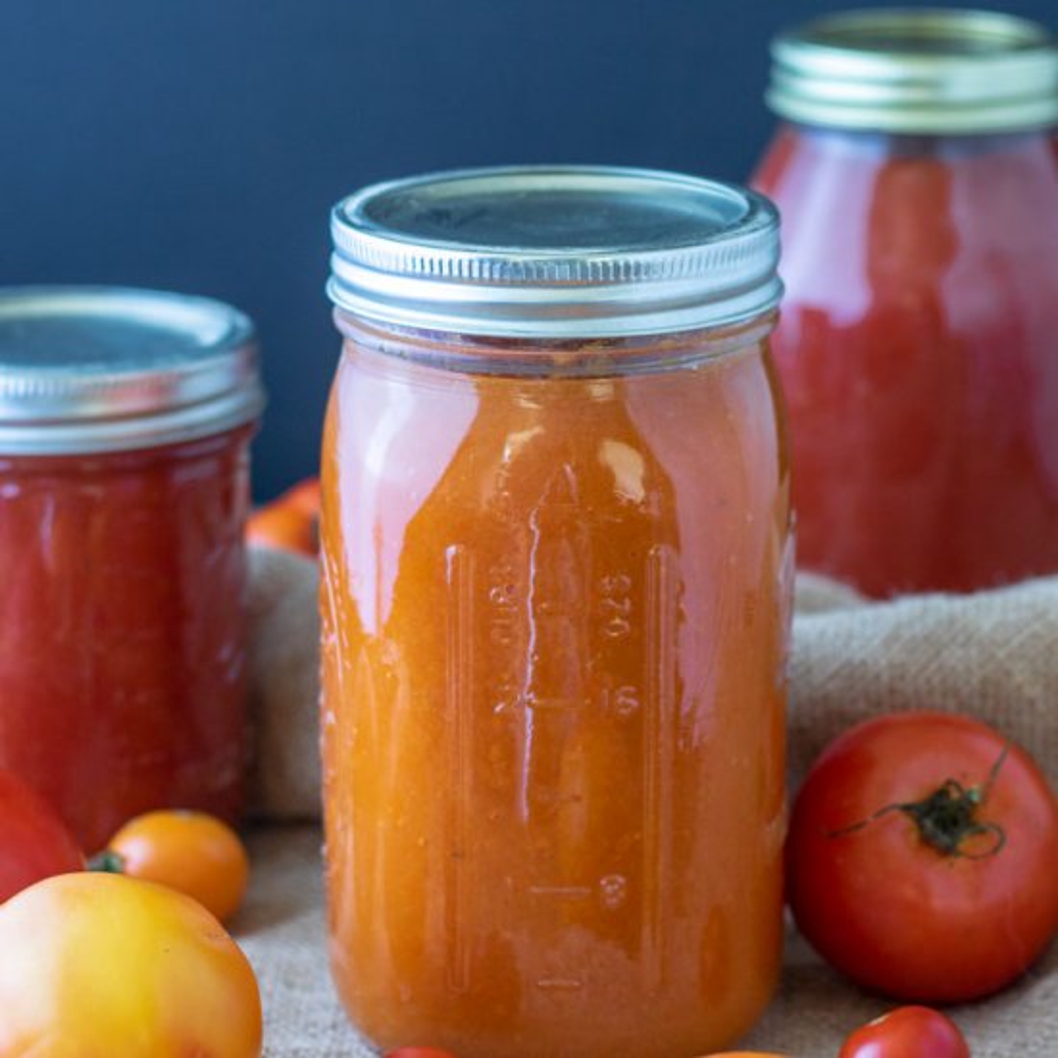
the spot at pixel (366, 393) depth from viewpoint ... 64.0 cm
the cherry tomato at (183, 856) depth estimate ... 71.2 cm
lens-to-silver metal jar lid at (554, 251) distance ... 60.9 cm
